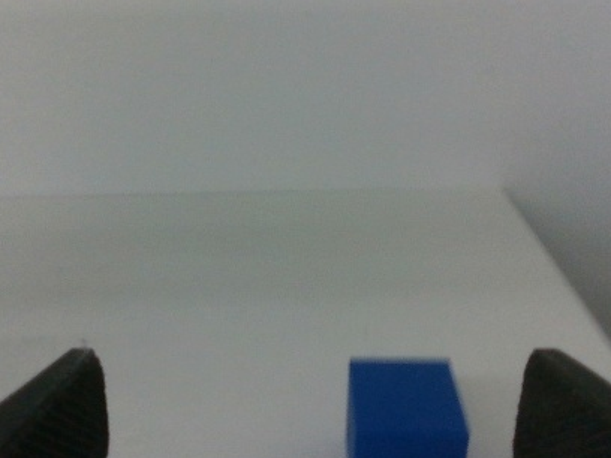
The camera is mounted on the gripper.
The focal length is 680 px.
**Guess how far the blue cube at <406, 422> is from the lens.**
30.2cm

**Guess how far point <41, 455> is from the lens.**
8.9cm

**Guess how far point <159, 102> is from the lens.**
60.4cm

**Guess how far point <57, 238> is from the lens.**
57.0cm

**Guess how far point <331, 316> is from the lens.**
46.8cm

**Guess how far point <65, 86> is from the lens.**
59.3cm

